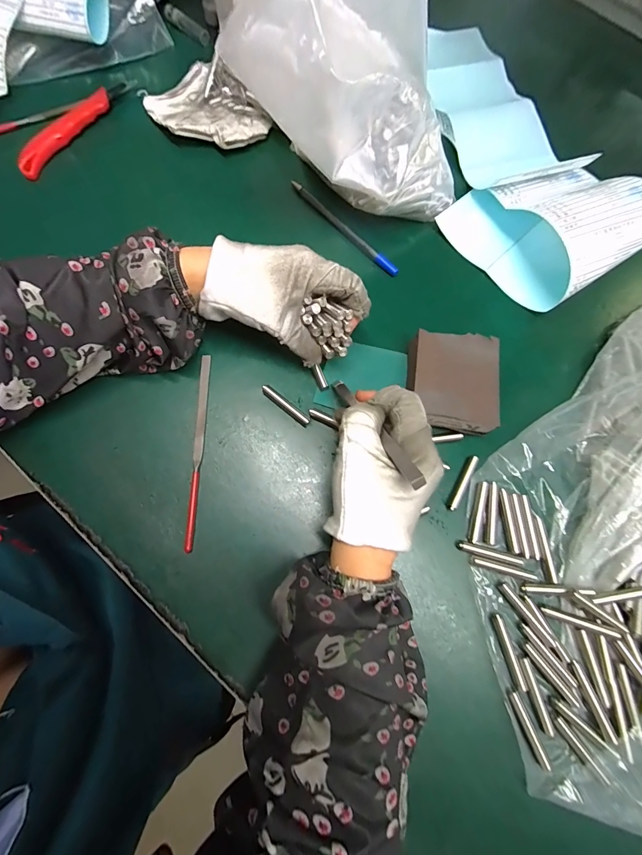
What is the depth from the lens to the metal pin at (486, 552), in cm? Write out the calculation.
Edge pixels: (456, 543), (524, 563)
Physical span parallel to the image plane ≈ 5.4 cm
Apparent span = √((524 − 456)² + (563 − 543)²) = 71 px
Focal length ≈ 360 px
Distance from the camera = focal length × physical span ÷ apparent span = 360 × 5.4 ÷ 71 = 27.4 cm
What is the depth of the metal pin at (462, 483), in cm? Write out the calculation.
Edge pixels: (474, 455), (449, 511)
Physical span parallel to the image plane ≈ 4.9 cm
Apparent span = √((474 − 449)² + (511 − 455)²) = 61 px
Distance from the camera = focal length × physical span ÷ apparent span = 360 × 4.9 ÷ 61 = 28.9 cm
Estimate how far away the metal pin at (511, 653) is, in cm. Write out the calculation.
Edge pixels: (495, 613), (523, 692)
Physical span parallel to the image plane ≈ 5.9 cm
Apparent span = √((523 − 495)² + (692 − 613)²) = 84 px
Distance from the camera = focal length × physical span ÷ apparent span = 360 × 5.9 ÷ 84 = 25.3 cm
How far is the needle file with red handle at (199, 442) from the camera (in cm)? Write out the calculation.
Edge pixels: (206, 355), (188, 554)
Physical span parallel to the image plane ≈ 15.7 cm
Apparent span = √((206 − 188)² + (554 − 355)²) = 200 px
Distance from the camera = focal length × physical span ÷ apparent span = 360 × 15.7 ÷ 200 = 28.3 cm
